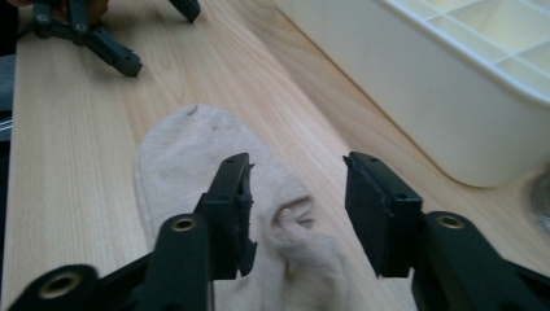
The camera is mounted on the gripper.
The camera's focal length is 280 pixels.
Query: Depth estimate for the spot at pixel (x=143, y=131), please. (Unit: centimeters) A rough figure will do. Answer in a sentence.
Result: Seen from the camera, the spot at pixel (x=143, y=131) lies at a depth of 21 cm.
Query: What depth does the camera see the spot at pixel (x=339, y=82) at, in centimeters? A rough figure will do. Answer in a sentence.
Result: Seen from the camera, the spot at pixel (x=339, y=82) lies at a depth of 24 cm.
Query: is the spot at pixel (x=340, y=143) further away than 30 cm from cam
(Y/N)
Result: N
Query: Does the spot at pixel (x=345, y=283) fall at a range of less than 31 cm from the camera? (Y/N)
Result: Y
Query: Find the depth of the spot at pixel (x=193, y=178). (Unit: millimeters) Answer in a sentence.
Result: The distance between the lens and the spot at pixel (x=193, y=178) is 186 mm.
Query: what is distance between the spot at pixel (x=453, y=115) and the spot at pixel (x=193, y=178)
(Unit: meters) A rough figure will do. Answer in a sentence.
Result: Going straight from the spot at pixel (x=453, y=115) to the spot at pixel (x=193, y=178) covers 0.16 m.
